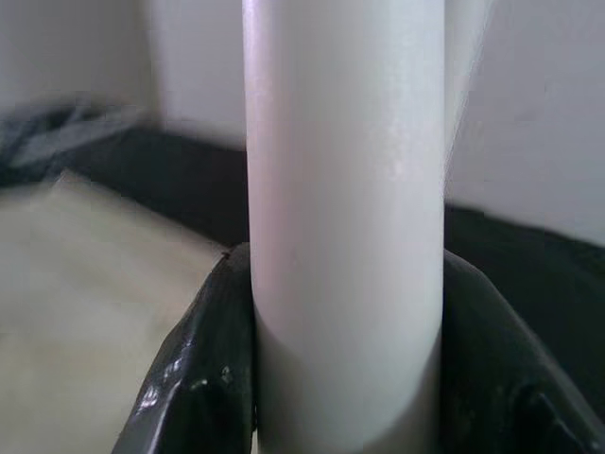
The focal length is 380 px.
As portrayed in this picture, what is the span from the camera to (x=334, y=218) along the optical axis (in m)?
0.057

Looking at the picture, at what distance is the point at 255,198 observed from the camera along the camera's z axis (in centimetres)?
6.5

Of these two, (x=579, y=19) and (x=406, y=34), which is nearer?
(x=406, y=34)

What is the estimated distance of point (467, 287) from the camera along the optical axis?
0.218ft

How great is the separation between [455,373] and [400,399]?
10 millimetres

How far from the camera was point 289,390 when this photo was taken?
6.2 cm

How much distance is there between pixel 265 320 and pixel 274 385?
11 mm

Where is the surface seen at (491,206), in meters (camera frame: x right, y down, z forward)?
(0.210, -0.018, 0.424)

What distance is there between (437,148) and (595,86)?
38.1cm

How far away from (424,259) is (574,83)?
38.9 centimetres

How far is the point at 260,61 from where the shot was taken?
0.061 meters

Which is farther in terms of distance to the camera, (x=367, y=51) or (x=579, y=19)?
(x=579, y=19)

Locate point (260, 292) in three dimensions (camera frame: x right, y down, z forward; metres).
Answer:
(-0.007, 0.012, 0.065)

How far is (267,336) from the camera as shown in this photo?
6.4cm

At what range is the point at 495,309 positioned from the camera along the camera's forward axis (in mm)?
62

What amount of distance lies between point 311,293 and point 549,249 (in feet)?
1.329

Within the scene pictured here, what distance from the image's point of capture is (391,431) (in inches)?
2.38

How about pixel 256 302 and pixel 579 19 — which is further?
pixel 579 19

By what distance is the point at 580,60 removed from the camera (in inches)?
13.30

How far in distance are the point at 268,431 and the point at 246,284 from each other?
26 mm

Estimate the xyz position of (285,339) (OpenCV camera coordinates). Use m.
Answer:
(-0.003, 0.019, 0.061)
